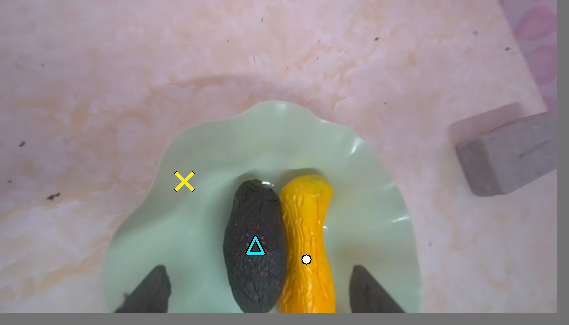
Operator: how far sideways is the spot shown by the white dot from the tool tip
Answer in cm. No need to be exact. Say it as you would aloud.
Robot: Right: four centimetres
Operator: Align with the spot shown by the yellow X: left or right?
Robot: Left
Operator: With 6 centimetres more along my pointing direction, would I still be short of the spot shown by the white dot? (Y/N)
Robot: Y
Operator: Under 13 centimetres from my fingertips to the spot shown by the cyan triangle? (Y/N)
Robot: Y
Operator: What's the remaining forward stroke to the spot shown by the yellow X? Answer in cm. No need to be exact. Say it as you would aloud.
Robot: Nine centimetres
